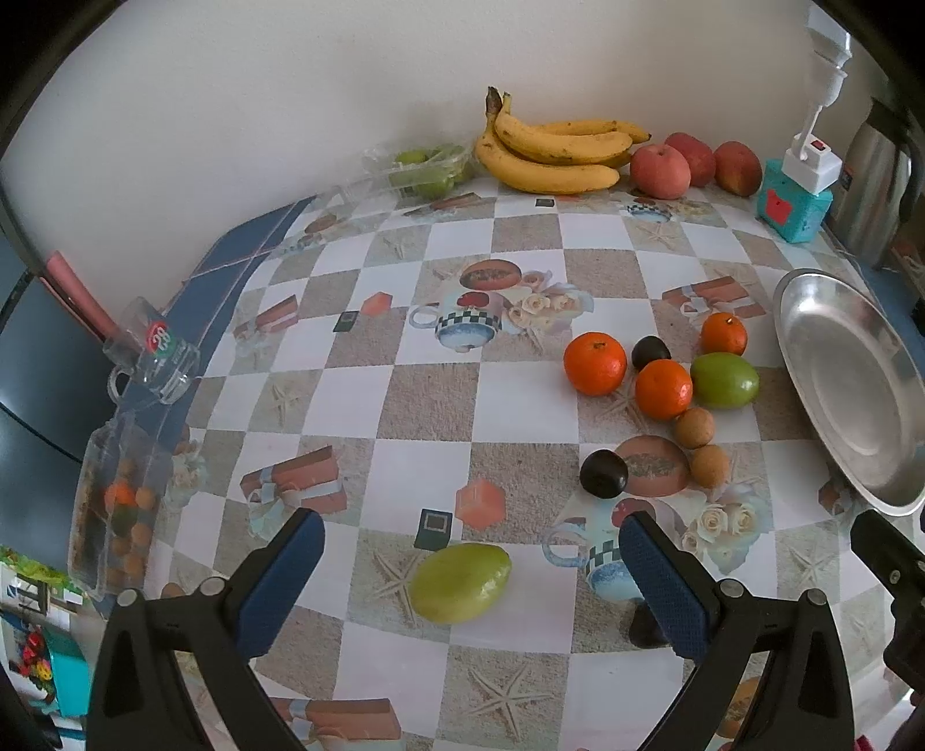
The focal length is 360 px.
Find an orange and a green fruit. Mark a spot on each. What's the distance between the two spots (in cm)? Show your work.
Orange: at (595, 358), depth ≈ 20.2 cm
Green fruit: at (461, 580), depth ≈ 15.6 cm
Difference across the image ≈ 13.7 cm
Depth difference = 20.2 - 15.6 = 4.6 cm
Distance = √(difference across the image² + depth difference²) = √(13.7² + 4.6²) = 14.5 cm
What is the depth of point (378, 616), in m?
0.182
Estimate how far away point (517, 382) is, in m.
0.242
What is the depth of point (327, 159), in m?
0.450
